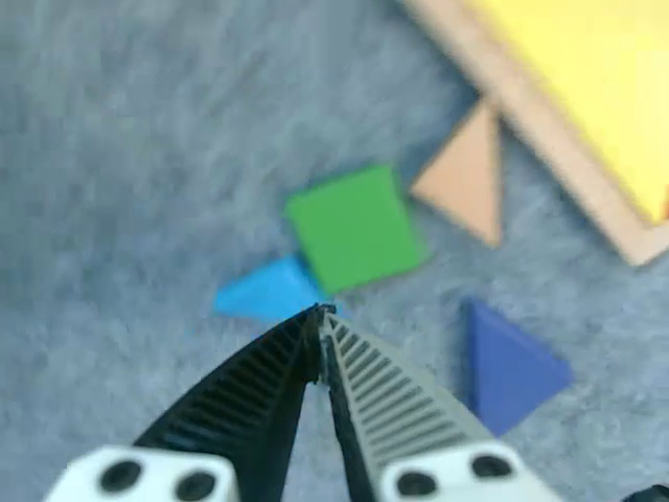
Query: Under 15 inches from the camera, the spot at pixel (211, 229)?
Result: yes
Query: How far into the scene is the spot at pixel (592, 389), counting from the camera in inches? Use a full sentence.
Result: Measured from the camera, the spot at pixel (592, 389) is 6.9 inches away.
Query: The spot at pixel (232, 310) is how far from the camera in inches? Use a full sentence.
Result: In camera coordinates, the spot at pixel (232, 310) has a depth of 6.4 inches.
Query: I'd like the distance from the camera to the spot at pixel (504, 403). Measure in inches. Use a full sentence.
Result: From the lens, the spot at pixel (504, 403) is about 6.8 inches away.
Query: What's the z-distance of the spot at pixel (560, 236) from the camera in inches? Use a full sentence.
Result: The camera sees the spot at pixel (560, 236) at a depth of 6.0 inches.
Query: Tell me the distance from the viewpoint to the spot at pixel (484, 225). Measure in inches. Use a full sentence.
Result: The spot at pixel (484, 225) has a depth from the camera of 5.7 inches.
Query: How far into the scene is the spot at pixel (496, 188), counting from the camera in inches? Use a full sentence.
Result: Seen from the camera, the spot at pixel (496, 188) lies at a depth of 5.7 inches.
